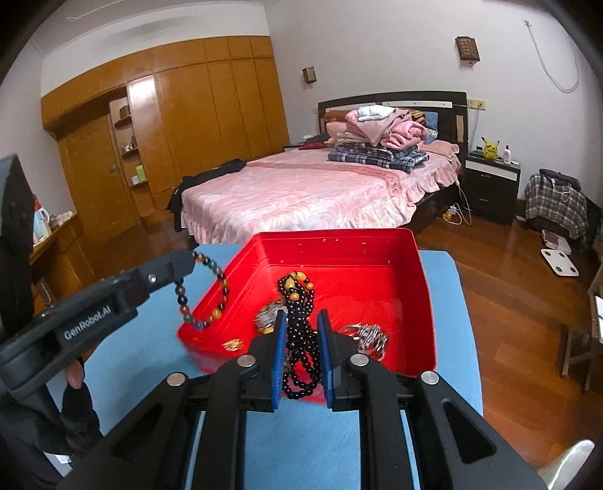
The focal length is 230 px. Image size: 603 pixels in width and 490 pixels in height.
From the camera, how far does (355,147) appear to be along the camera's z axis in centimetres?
129.0

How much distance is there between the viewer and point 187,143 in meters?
2.577

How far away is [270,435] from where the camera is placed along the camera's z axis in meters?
0.170

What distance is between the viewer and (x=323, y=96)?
254.5 centimetres

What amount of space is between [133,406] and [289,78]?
391.7cm

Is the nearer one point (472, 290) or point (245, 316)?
point (245, 316)

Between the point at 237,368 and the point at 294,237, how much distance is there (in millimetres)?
305

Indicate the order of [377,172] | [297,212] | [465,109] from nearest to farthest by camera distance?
[297,212]
[377,172]
[465,109]

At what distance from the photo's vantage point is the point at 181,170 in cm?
266.9

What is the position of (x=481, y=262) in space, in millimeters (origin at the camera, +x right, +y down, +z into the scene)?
(1022, 27, 1029)

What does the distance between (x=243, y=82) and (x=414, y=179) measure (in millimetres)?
3034

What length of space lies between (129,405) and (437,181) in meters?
1.787

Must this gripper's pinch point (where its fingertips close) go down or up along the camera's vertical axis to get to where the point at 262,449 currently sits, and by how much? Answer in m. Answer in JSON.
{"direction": "down", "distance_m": 0.140}

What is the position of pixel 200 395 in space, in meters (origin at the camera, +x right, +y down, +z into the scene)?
(-0.033, 0.045, 0.061)

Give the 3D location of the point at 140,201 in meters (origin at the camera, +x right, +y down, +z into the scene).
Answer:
(-2.246, -0.778, 2.583)

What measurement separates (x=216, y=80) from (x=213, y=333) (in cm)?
352.8

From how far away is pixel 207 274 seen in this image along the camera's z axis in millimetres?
429

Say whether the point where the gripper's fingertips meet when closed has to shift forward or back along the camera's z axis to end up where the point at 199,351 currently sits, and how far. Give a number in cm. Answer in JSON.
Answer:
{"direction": "forward", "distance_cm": 7.3}

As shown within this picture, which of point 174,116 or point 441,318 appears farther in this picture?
point 174,116

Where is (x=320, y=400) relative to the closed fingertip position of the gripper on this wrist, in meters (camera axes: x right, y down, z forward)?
(0.017, 0.100, 0.061)

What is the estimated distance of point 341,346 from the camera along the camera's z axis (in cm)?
8.6

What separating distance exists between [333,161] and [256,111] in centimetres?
239.1

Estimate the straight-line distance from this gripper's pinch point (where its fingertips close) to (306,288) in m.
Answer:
0.023

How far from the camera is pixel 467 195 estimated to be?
1.459 metres

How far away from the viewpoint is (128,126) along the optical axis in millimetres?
2097

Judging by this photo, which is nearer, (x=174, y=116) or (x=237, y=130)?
(x=174, y=116)

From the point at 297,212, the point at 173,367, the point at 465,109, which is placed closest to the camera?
the point at 173,367
